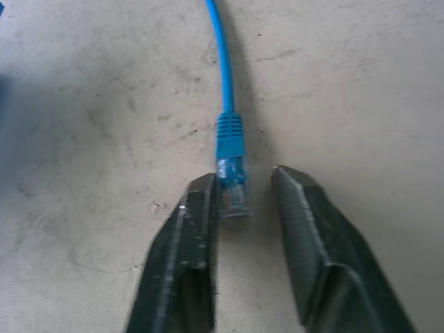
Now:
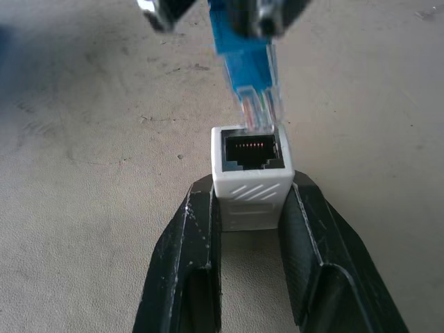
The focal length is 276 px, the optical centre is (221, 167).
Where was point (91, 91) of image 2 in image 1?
[95, 165]
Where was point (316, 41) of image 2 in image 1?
[366, 85]
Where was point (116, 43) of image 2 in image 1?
[122, 94]
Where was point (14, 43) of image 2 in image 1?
[13, 99]
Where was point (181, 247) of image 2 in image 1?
on the gripper
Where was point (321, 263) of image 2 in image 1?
on the gripper
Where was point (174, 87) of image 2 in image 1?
[190, 159]
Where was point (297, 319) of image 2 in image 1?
on the gripper
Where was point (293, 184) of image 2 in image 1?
on the gripper
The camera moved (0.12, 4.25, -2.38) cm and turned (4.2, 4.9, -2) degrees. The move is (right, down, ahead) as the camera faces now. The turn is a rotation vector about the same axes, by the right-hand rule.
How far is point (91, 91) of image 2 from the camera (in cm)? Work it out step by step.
In image 1: (95, 165)
Lens distortion: small
Without the rotation = (95, 165) rotated by (-4.2, -4.9, 2) degrees = (65, 181)
Disparity in y = 181 - 91 = 90 px
Pixels from centre = 181 - 167 = 14 px
Depth = (focal length * move down - pixels from centre * move ahead) / disparity = (276 * 4.25 - 14 * (-2.38)) / 90 = (1173 - (-33.32)) / 90 = 1206.32 / 90 = 13.4 cm
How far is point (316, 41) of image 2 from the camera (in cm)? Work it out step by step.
In image 1: (366, 85)
Lens distortion: small
Without the rotation = (366, 85) rotated by (-4.2, -4.9, 2) degrees = (337, 114)
Disparity in y = 114 - 41 = 73 px
Pixels from centre = 114 - 167 = -53 px
Depth = (focal length * move down - pixels from centre * move ahead) / disparity = (276 * 4.25 - (-53) * (-2.38)) / 73 = (1173 - 126.14) / 73 = 1046.86 / 73 = 14.3 cm
